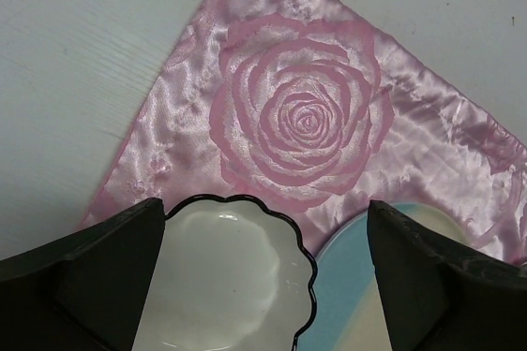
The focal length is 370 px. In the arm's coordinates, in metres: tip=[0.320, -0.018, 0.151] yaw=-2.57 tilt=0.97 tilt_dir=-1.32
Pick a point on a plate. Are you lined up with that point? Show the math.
Plate: at (345, 350)
Going straight down, the gripper lands at: (209, 194)
Error right in the picture ~ 0.130 m
Error up in the picture ~ -0.143 m
Picture right, in the arm's axes = (cos(yaw), sin(yaw)) = (cos(-2.57), sin(-2.57)) = (-0.841, -0.541)
Picture up, in the arm's axes = (-sin(yaw), cos(yaw)) = (0.541, -0.841)
Move = error right * picture right + error up * picture up = 0.130 * (-0.841, -0.541) + (-0.143) * (0.541, -0.841) = (-0.187, 0.050) m
New position = tip + move = (0.320, -0.018) + (-0.187, 0.050) = (0.133, 0.032) m
Length of the move = sqrt((-0.187)**2 + 0.050**2) = 0.194 m
Lined up (within 0.02 m)? 0.194 >= 0.02, so no
